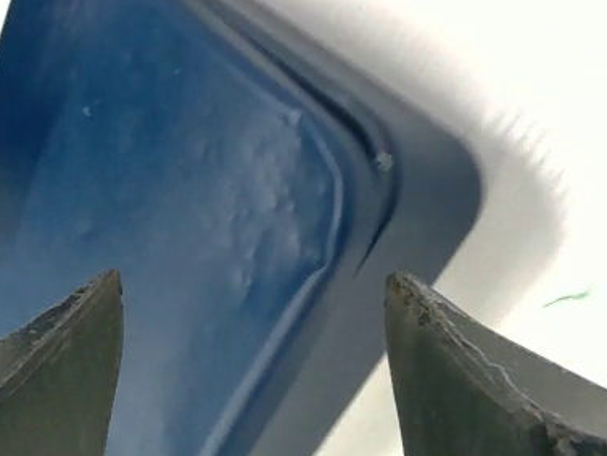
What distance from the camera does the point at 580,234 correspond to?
203 mm

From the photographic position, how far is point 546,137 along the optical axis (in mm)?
209

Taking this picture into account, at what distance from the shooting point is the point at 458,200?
0.206m

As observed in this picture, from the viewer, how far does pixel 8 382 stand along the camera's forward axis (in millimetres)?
85

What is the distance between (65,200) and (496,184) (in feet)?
0.477

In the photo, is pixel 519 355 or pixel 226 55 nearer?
pixel 519 355

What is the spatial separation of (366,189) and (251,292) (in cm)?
4.2

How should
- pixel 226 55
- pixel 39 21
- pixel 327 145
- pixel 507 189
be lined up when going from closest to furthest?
pixel 327 145 < pixel 226 55 < pixel 507 189 < pixel 39 21

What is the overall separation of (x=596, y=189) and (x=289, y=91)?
92 mm

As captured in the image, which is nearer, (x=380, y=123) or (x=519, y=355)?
(x=519, y=355)

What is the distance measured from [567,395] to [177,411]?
140 mm

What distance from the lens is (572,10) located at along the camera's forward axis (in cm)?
20.6

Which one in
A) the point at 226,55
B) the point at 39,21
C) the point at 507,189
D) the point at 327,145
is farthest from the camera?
the point at 39,21

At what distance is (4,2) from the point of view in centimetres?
39.5

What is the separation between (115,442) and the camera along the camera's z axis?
0.221m

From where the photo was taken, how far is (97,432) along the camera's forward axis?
122 millimetres

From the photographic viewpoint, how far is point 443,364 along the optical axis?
0.340 ft

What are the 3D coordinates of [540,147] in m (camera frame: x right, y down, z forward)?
(0.070, -0.024, 0.210)

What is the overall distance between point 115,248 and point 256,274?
63 mm

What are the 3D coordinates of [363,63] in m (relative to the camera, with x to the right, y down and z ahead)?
(0.021, -0.058, 0.248)

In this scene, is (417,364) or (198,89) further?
(198,89)

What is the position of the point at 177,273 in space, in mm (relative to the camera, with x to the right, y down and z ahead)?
(-37, 13, 203)

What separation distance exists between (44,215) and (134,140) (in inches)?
2.29
